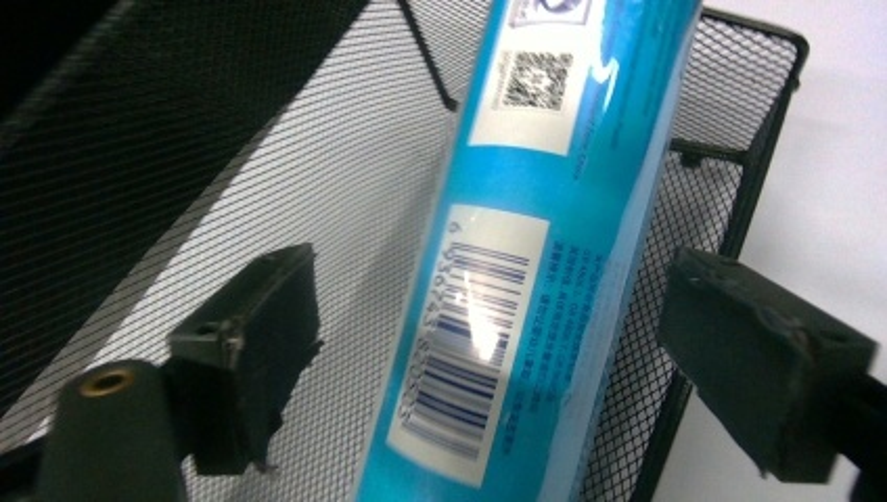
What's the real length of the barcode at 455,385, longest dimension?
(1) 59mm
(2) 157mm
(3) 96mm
(1)
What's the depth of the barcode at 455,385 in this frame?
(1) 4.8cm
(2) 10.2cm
(2)
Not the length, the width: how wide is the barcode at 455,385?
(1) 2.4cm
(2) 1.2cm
(1)
